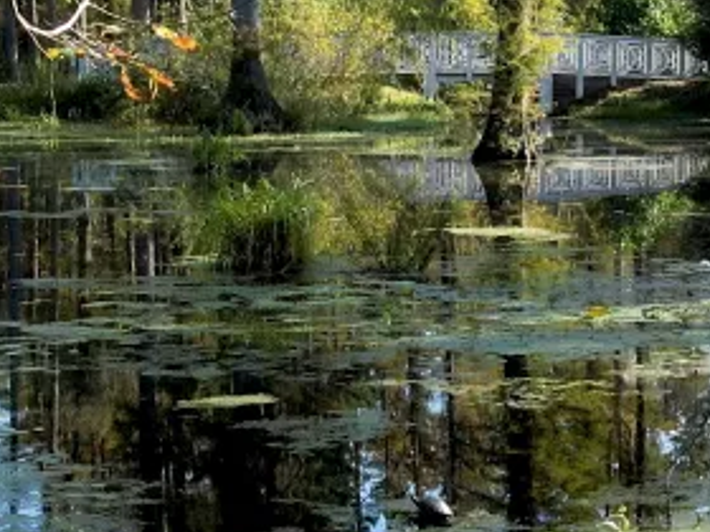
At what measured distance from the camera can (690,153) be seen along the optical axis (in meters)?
31.8

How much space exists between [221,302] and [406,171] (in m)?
12.9

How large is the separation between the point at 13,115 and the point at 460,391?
32606 mm

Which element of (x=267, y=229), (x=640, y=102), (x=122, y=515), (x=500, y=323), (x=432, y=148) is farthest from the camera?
(x=640, y=102)

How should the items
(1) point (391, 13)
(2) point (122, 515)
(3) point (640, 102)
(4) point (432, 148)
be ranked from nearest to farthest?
(2) point (122, 515) < (4) point (432, 148) < (1) point (391, 13) < (3) point (640, 102)

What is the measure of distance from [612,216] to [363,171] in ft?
22.6

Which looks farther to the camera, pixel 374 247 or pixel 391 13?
pixel 391 13

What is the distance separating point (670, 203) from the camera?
2097 centimetres

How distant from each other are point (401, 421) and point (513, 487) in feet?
4.70

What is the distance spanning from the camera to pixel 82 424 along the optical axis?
891 centimetres

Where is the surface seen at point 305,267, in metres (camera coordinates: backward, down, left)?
(-15.07, 0.01, 0.40)

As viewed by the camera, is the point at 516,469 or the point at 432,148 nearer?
the point at 516,469

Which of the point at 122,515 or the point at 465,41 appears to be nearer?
the point at 122,515

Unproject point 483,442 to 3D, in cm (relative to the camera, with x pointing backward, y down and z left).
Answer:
(-837, 81, -59)

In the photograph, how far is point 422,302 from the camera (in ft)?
41.9

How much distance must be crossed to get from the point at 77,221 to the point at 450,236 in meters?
4.44

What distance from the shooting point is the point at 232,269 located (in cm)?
1507

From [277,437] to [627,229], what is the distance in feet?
32.7

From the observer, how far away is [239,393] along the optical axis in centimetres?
959

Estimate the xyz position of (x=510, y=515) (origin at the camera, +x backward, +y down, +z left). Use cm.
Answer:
(-705, 97, -60)

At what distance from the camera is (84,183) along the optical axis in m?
24.6

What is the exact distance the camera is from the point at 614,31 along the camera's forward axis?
47.8m

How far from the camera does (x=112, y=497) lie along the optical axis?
744 centimetres
